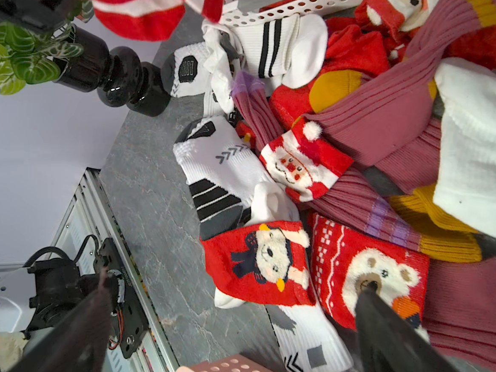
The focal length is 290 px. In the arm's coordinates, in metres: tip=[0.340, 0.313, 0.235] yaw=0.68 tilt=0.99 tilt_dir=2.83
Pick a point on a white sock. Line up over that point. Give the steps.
White sock: at (490, 187)
Where the gripper would land: (380, 273)
Error right in the image ≈ 0.081 m
Error up in the image ≈ 0.057 m
Image right, in the arm's axes = (cos(yaw), sin(yaw)) = (cos(0.68), sin(0.68)) = (0.778, 0.629)
Image up, in the arm's axes = (-sin(yaw), cos(yaw)) = (-0.629, 0.778)
Move = error right × image right + error up × image up = 0.081 × (0.778, 0.629) + 0.057 × (-0.629, 0.778) = (0.027, 0.095) m
Target = tip + move = (0.340, 0.313) + (0.027, 0.095) = (0.367, 0.408) m
Distance to move = √(0.027² + 0.095²) = 0.099 m
Lined up to begin with (within 0.02 m)? 0.099 ≥ 0.02, so no
